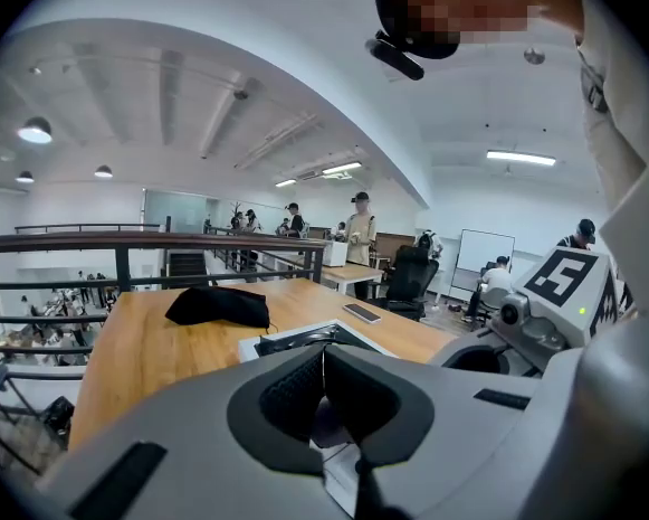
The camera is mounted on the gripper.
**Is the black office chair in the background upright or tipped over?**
The black office chair is upright.

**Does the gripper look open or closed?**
The gripper looks closed or nearly closed, with its dark jaws close together.

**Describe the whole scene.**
This is a large, bright indoor space with white walls and a high white ceiling, seen from behind a grey and black gripper. In front is a wooden desk with a black item and a phone-like object on it, next to a dark railing overlooking a lower area. Several people in caps are standing or sitting in the background near desks, a black office chair and a whiteboard.

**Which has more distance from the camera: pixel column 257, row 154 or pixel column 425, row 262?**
pixel column 257, row 154

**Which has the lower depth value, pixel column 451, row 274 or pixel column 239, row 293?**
pixel column 239, row 293

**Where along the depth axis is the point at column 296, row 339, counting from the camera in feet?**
about 1.1 feet

